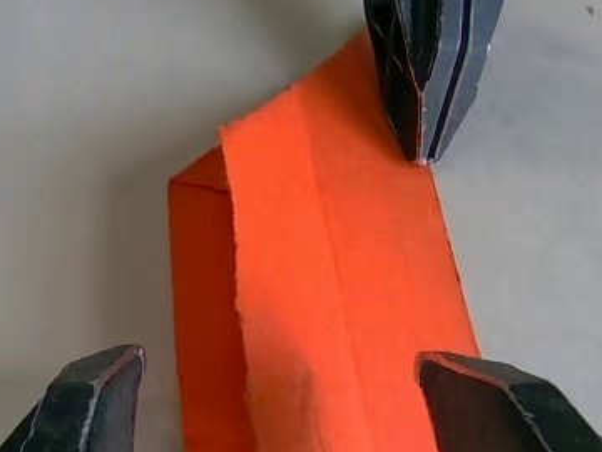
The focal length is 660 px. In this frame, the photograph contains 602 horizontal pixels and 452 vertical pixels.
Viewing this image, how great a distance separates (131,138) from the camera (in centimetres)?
15.2

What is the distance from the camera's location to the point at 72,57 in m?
0.159

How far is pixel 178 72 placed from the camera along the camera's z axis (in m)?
0.168

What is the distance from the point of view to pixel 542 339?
0.547 feet

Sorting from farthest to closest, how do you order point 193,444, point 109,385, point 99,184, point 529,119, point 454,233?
point 529,119
point 454,233
point 99,184
point 193,444
point 109,385

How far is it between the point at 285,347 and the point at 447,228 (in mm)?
63

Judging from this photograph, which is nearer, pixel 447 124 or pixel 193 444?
pixel 193 444

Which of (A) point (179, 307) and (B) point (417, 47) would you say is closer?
(A) point (179, 307)

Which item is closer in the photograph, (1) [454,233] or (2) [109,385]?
(2) [109,385]

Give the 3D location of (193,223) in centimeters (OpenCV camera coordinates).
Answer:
(-2.4, 0.0, 14.2)

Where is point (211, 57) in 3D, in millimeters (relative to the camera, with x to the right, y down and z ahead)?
(-24, -44, 176)

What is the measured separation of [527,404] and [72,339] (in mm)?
85

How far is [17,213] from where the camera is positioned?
0.134 metres

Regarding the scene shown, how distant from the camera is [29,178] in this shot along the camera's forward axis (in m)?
0.139

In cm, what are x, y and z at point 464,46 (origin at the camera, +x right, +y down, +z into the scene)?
(3.9, -4.3, 16.6)

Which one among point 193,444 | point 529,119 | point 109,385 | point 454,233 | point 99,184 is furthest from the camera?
point 529,119

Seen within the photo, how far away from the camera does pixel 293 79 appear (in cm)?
18.2

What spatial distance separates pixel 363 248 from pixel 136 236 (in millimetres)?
53

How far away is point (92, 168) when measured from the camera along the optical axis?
145mm

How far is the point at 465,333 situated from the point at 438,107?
5.6 cm

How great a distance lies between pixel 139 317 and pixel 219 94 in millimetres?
67

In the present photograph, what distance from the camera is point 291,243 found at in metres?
0.146
